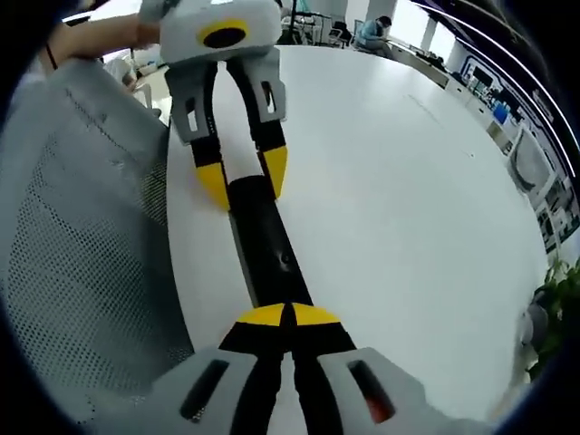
In this picture, how far from the camera is pixel (312, 246)? Answer in a sentence.

The distance between the lens and pixel (312, 246) is 16.5cm.

Who's closer to the camera, pixel (308, 111) or pixel (167, 167)? Answer in a sentence.

Between pixel (308, 111) and pixel (167, 167), the lens is nearest to pixel (167, 167).

How far away from the viewer does pixel (161, 202) sit? Answer in a sentence.

The camera sees pixel (161, 202) at a depth of 18.4cm.

how about pixel (196, 180), is it farther than 40cm from the camera

no

